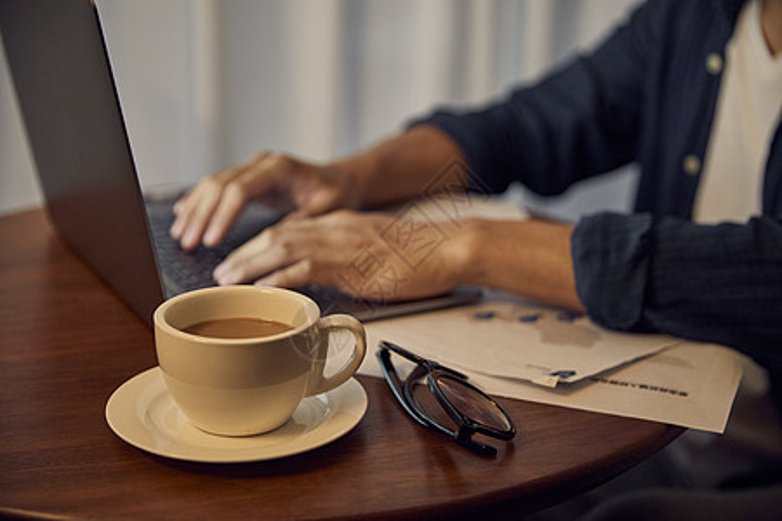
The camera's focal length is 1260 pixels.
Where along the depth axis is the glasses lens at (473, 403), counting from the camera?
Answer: 75.0 cm.
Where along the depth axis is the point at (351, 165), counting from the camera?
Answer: 118.1 cm.
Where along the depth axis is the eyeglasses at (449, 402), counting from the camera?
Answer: 74.8 cm.
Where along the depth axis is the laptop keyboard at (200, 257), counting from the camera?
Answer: 96.7 cm.
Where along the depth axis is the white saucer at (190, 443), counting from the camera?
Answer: 69.4 cm.
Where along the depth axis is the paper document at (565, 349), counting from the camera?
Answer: 86.0 cm.
